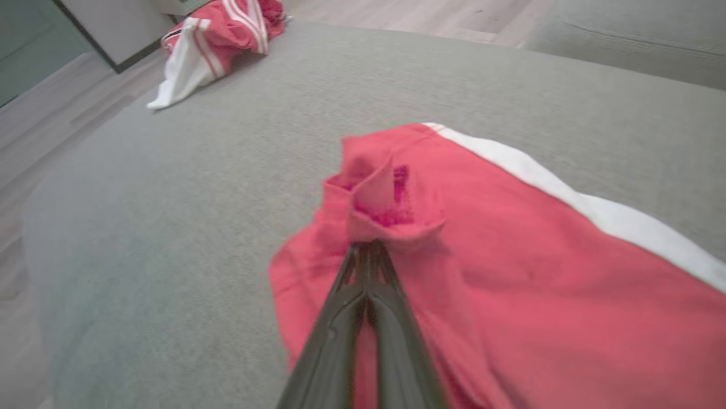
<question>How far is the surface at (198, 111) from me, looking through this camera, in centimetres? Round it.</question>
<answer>30</answer>
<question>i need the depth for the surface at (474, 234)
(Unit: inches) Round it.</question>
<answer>5</answer>
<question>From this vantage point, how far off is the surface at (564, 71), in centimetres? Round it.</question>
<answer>21</answer>
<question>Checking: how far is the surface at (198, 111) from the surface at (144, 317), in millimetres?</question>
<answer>224</answer>
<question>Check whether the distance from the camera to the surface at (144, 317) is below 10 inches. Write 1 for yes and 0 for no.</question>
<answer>1</answer>
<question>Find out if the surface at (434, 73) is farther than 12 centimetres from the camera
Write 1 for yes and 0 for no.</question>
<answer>1</answer>
